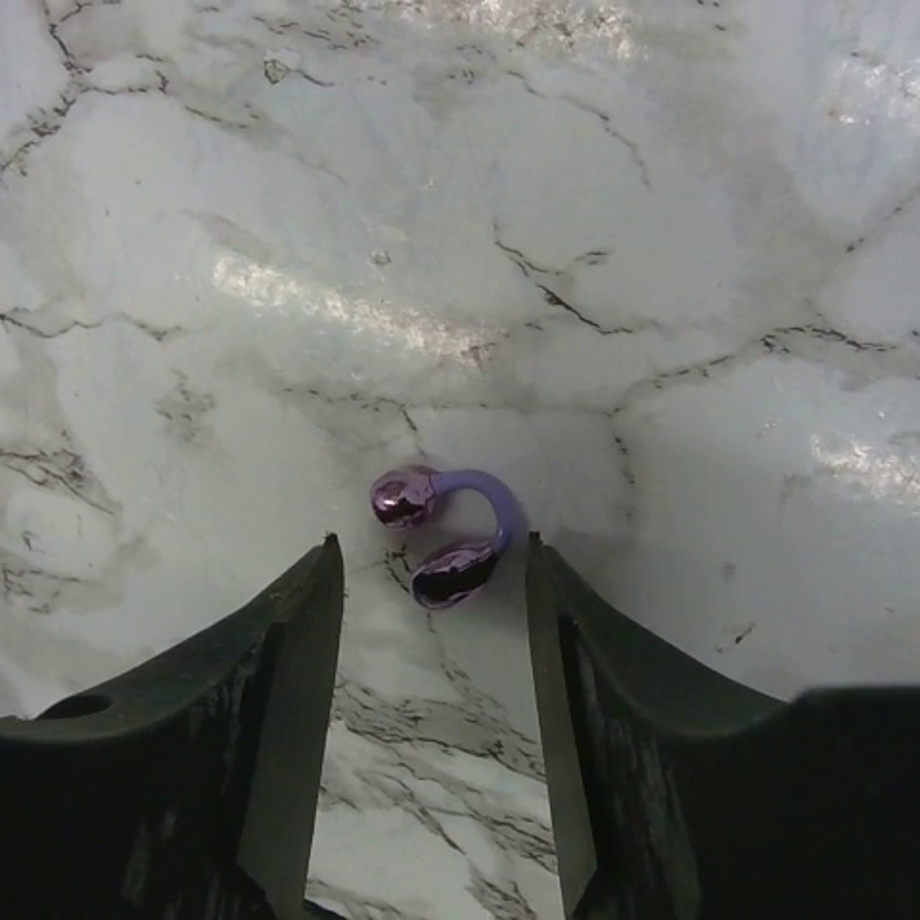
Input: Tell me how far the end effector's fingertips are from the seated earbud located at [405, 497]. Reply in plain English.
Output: Right now, the seated earbud located at [405, 497] is 15 millimetres from the gripper tips.
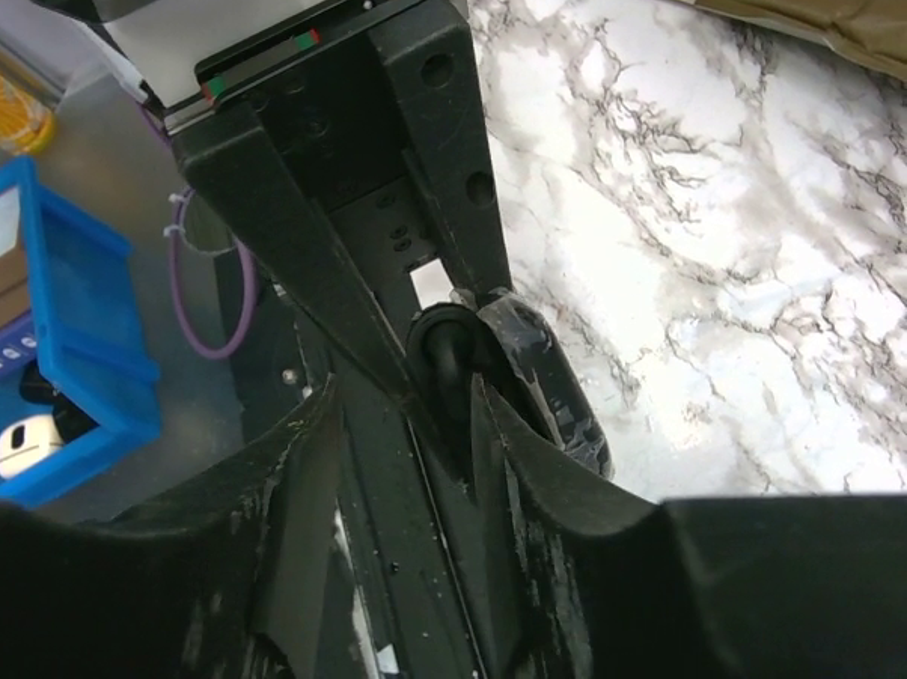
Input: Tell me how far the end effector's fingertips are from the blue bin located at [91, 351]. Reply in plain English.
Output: Right now, the blue bin located at [91, 351] is 357 millimetres from the gripper tips.
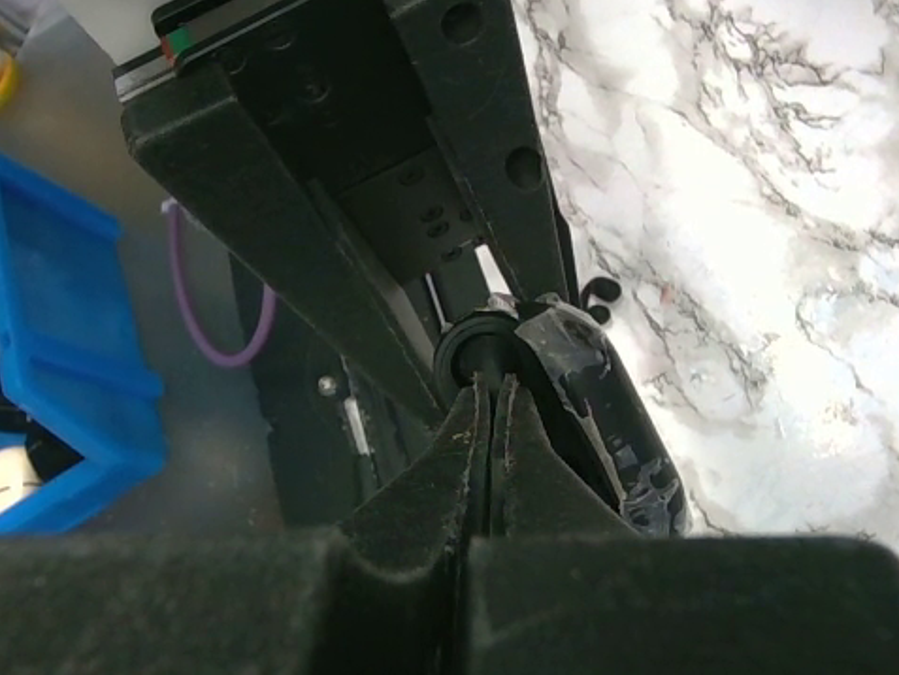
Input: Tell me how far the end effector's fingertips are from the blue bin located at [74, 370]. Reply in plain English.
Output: Right now, the blue bin located at [74, 370] is 360 millimetres from the gripper tips.
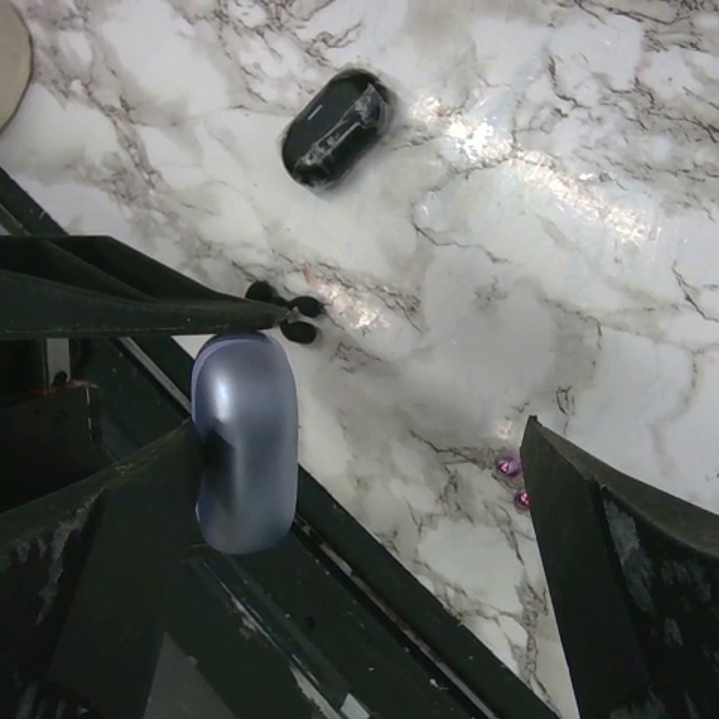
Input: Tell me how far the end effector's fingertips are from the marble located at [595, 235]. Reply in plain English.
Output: Right now, the marble located at [595, 235] is 171 millimetres from the gripper tips.
